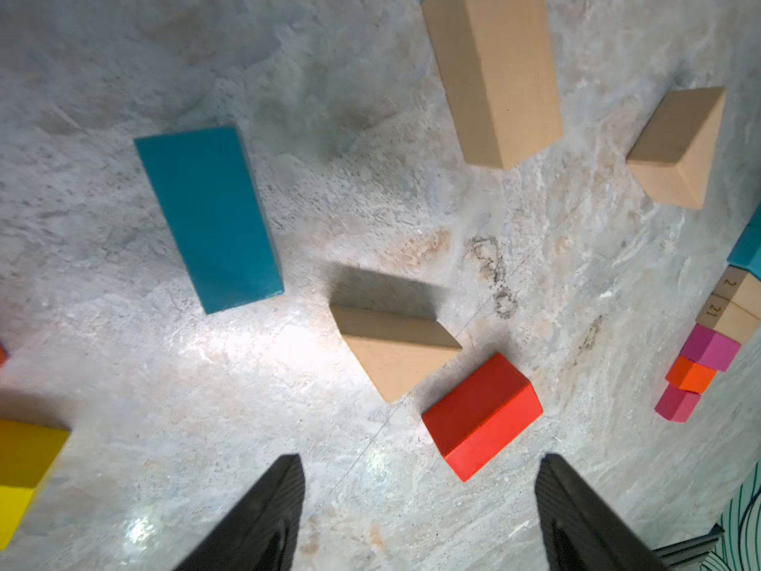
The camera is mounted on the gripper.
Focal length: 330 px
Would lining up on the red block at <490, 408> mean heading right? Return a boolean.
true

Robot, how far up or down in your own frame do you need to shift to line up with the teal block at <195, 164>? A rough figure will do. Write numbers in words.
up seventy-four millimetres

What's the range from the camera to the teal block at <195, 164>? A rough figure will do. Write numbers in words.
ninety millimetres

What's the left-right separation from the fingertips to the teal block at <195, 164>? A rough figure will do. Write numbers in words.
left sixty-one millimetres

